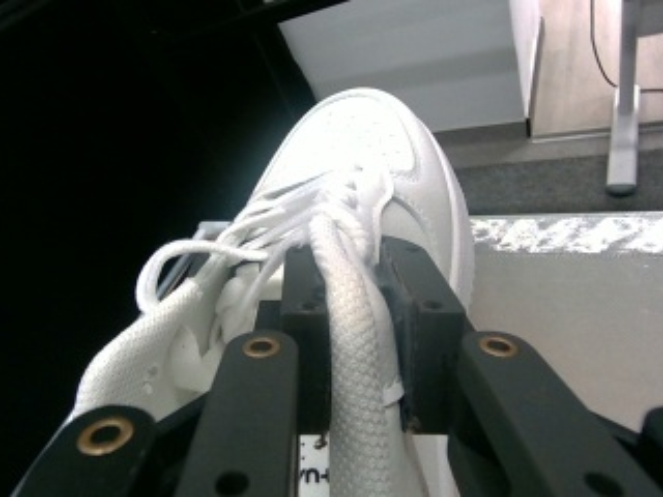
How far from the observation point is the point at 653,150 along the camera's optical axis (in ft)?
4.46

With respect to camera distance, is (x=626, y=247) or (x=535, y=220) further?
(x=535, y=220)

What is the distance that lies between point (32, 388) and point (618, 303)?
42.12 inches

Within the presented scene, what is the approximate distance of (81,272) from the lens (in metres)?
1.01

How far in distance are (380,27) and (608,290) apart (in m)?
1.43

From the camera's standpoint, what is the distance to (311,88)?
1685 millimetres

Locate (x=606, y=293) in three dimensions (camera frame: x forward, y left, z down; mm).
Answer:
(220, -131, 21)

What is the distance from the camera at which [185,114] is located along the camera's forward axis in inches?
50.21

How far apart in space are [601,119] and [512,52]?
0.40 m

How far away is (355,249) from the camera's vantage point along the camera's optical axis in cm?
10.9

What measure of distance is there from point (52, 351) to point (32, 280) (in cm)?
16.2

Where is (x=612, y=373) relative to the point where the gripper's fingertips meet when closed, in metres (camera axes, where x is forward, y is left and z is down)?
(0.083, -0.115, 0.045)

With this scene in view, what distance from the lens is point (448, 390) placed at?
79 mm

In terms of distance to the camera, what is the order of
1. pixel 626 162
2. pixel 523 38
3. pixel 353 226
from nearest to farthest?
pixel 353 226 < pixel 626 162 < pixel 523 38

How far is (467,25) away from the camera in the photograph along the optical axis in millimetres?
1372

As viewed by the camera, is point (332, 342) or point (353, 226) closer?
point (332, 342)

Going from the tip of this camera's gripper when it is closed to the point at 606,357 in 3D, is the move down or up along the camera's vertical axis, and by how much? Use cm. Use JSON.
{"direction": "down", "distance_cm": 3.9}

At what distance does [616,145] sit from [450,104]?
52.3 centimetres

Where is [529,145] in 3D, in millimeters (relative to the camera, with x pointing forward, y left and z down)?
(1564, -675, -351)

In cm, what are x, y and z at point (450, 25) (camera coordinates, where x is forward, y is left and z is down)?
(138.5, -36.3, -68.1)

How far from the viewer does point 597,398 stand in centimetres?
19.1

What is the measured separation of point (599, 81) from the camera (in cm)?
164.5

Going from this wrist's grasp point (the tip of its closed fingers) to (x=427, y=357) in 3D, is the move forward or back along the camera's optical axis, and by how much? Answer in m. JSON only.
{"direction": "back", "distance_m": 0.034}

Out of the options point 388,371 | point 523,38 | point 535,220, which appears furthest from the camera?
point 523,38

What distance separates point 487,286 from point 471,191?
1.35m

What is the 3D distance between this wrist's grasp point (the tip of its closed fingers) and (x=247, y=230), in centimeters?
4.9

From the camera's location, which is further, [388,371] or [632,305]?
[632,305]
